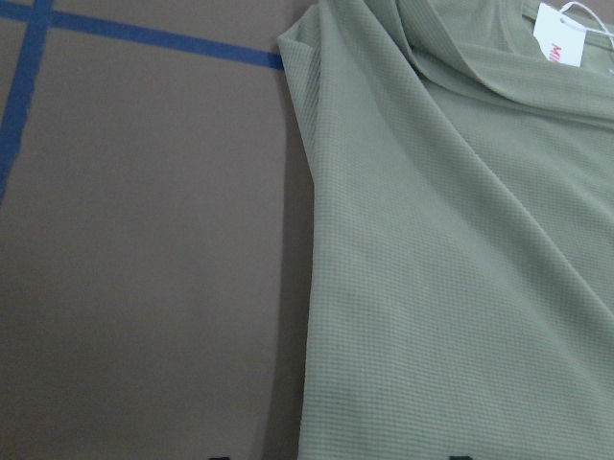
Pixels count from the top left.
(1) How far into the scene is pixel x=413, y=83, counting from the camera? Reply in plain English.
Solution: The distance from the camera to pixel x=413, y=83 is 249 mm.
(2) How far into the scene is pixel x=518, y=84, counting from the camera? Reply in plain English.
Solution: The distance from the camera to pixel x=518, y=84 is 281 mm.
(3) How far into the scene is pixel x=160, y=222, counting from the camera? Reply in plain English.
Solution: The distance from the camera to pixel x=160, y=222 is 201 mm.
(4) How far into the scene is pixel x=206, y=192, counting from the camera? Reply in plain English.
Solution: The distance from the camera to pixel x=206, y=192 is 211 mm.
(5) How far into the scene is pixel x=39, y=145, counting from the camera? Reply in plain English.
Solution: The distance from the camera to pixel x=39, y=145 is 197 mm.
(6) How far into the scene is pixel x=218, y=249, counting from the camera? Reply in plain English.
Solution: The distance from the camera to pixel x=218, y=249 is 205 mm.
